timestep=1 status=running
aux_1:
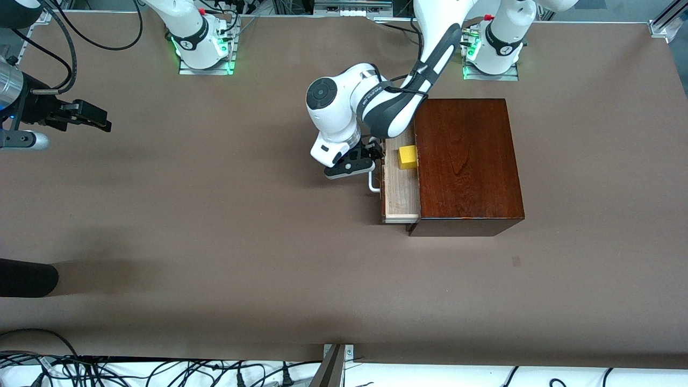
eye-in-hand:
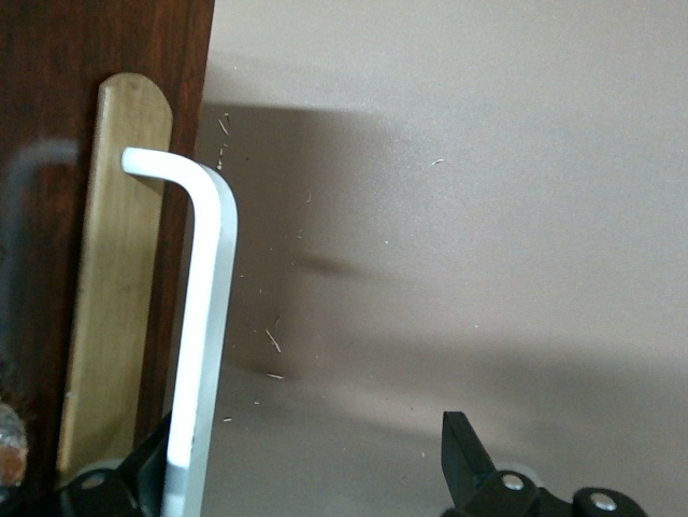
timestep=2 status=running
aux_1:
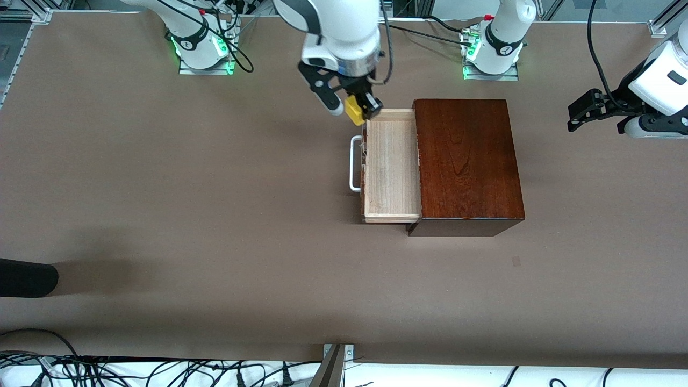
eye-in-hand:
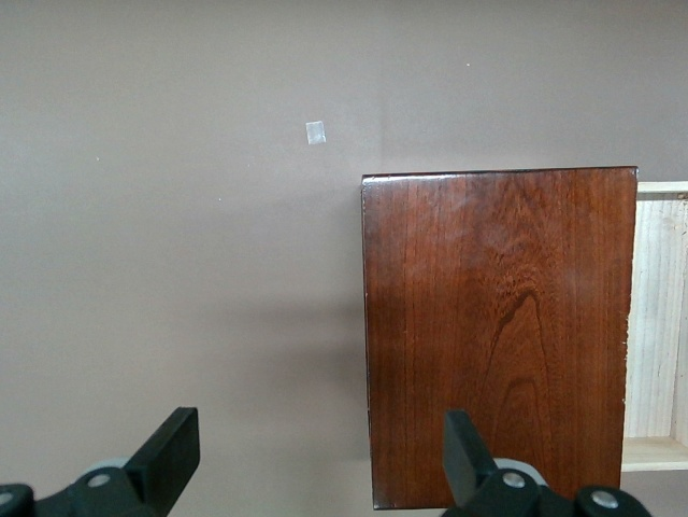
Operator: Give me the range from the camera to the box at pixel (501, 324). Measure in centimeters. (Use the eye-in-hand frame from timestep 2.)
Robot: The estimated depth of the box at pixel (501, 324) from the camera is 40.3 cm.
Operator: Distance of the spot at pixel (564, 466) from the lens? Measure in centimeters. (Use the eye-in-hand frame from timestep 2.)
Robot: The spot at pixel (564, 466) sits 42.2 cm from the camera.
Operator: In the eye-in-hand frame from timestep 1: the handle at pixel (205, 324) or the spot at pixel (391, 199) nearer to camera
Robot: For the handle at pixel (205, 324) versus the spot at pixel (391, 199), closer to the camera is the handle at pixel (205, 324).
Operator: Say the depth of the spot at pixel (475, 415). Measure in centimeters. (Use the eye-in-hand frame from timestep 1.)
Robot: The spot at pixel (475, 415) sits 24.1 cm from the camera.
